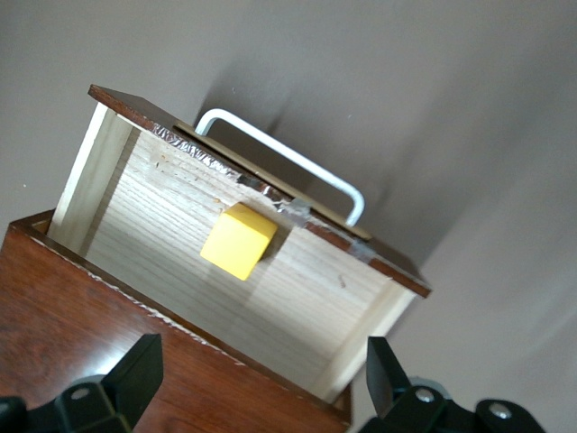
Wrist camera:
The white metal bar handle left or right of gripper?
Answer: left
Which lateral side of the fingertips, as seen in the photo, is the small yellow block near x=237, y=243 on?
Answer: left
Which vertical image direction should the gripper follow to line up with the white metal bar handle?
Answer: up
